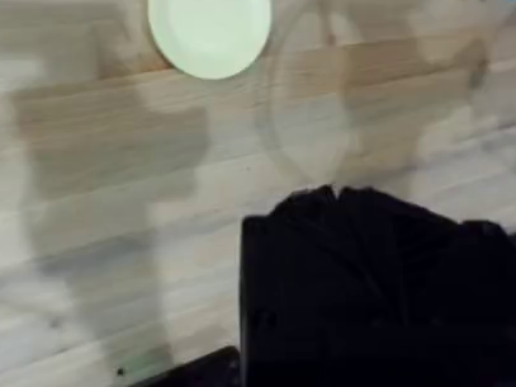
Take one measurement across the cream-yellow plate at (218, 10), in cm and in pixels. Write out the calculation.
True size ≈ 11.2 cm
Opposite edges: (148, 10), (270, 10)
Size in pixels = 270 − 148 = 122 px
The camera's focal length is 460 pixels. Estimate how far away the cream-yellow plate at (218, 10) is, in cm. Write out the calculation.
Distance from the camera = focal length × true size / size in pixels = 460 × 11.2 / 122 = 42.2 cm
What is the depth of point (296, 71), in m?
0.456
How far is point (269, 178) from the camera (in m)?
0.467
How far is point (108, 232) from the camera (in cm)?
40.8
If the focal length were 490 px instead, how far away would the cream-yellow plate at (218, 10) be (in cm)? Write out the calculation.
Distance from the camera = focal length × true size / size in pixels = 490 × 11.2 / 122 = 45.0 cm
